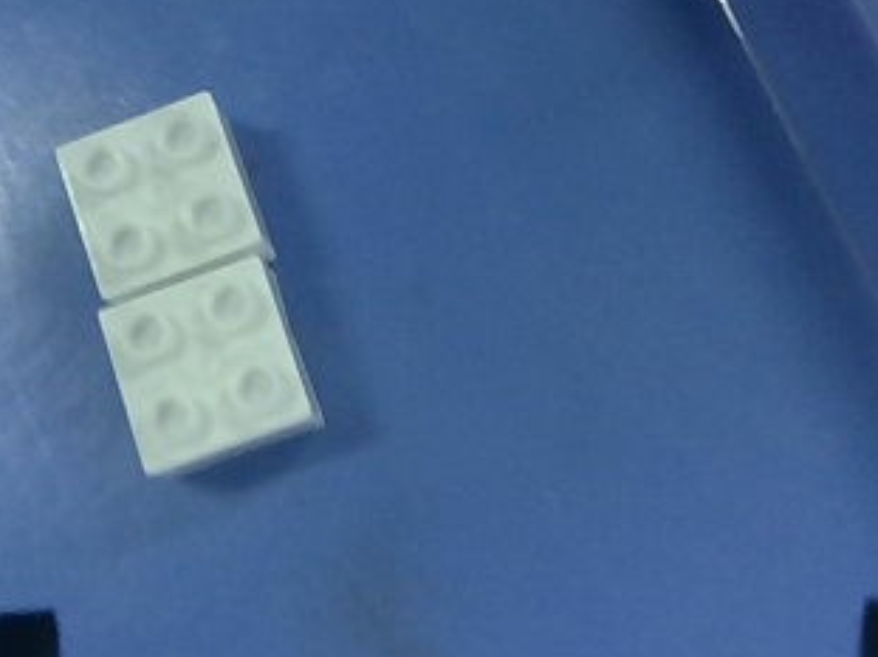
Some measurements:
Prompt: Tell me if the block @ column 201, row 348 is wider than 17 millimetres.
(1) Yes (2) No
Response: (1)

